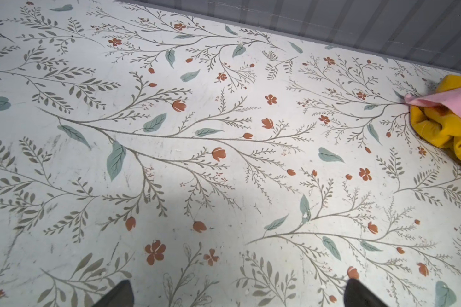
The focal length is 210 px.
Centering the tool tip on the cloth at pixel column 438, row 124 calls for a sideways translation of 27 cm right.
